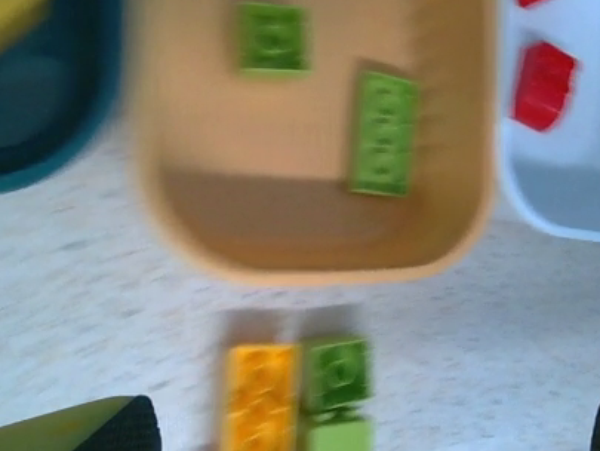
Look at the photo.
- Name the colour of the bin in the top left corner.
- Dark teal blue
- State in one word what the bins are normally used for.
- Storage
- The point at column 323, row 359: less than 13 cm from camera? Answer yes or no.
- No.
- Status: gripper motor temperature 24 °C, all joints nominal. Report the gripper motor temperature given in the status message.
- 24 °C
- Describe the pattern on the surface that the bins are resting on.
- It is pale with faint, streaky grey mottling.
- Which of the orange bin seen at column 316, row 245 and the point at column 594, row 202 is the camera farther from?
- The point at column 594, row 202 is deeper.
